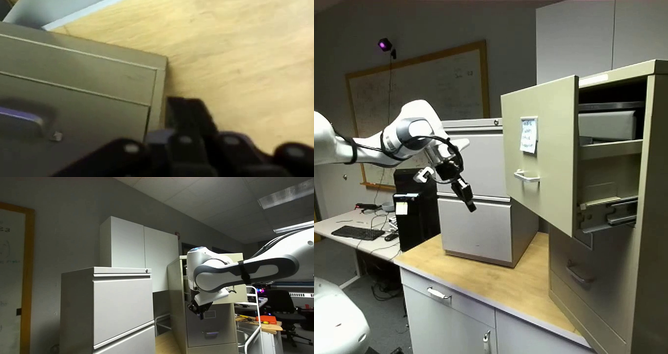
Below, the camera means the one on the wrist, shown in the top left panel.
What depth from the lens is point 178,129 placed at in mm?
140

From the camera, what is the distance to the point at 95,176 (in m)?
0.104

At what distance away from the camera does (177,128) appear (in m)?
0.142

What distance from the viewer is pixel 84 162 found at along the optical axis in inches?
4.35

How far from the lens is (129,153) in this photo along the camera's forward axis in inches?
4.58

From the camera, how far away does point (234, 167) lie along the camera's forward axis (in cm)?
11.6

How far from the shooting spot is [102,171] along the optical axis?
0.107 metres
